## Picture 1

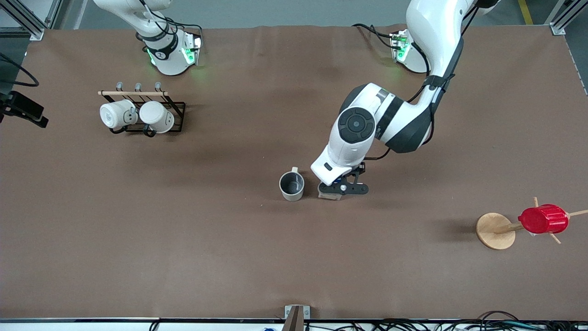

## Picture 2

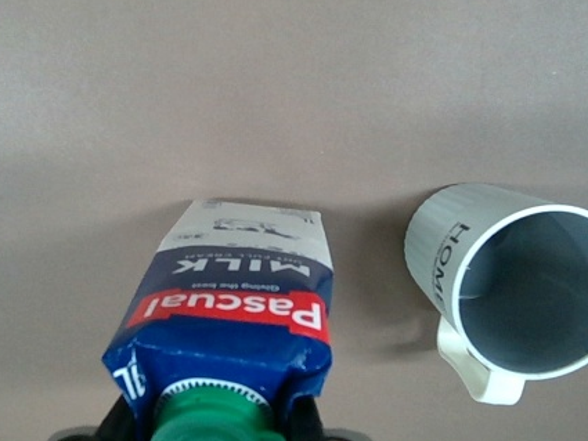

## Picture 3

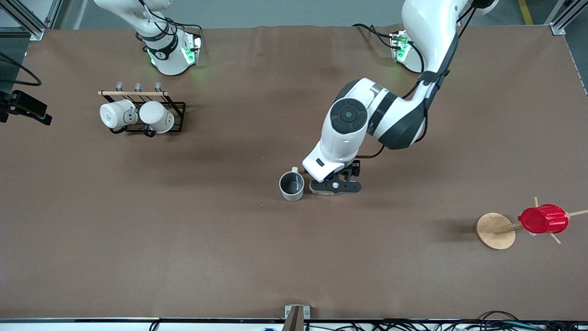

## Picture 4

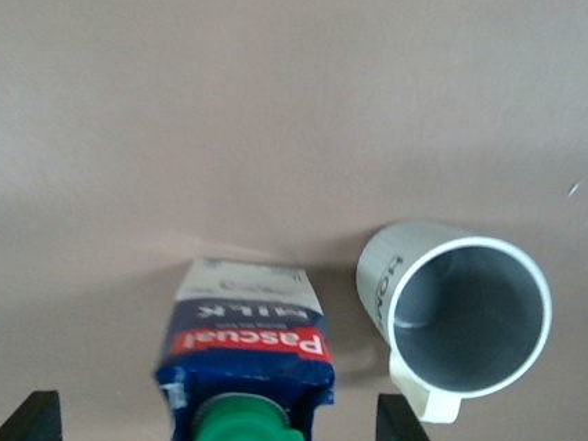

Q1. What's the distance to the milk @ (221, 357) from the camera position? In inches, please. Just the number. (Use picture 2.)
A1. 5.3

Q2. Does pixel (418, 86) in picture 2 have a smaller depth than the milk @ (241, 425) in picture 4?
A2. No

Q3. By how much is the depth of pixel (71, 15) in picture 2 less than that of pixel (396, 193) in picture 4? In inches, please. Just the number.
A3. 2.3

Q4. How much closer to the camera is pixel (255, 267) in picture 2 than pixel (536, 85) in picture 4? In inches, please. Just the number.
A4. 6.8

